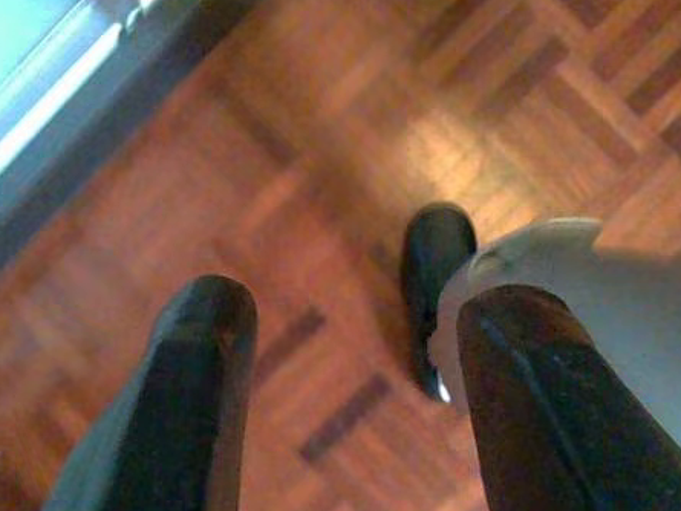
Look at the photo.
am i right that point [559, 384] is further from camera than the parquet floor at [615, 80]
No

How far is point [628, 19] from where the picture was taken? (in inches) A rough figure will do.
26 in

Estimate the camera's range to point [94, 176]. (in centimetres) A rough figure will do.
65 cm

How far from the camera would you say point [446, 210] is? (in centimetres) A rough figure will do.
65 cm

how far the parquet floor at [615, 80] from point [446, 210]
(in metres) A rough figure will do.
0.22 m

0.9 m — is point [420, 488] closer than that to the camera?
Yes

